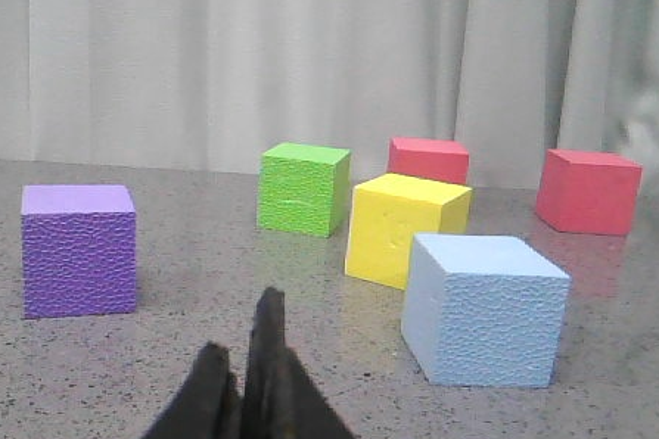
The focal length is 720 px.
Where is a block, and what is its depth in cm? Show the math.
Pixel: (484, 296)
Edges: (404, 308), (564, 312)
Size in the image = sqrt((564 - 404)^2 + (312 - 308)^2) = 160 px
Real size: about 7.8 cm
Distance = focal length * real size / size in the image = 720 * 7.8 / 160 = 35.1 cm
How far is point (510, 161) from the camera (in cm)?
75.9
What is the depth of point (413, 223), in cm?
45.2
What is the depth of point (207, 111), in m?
0.74
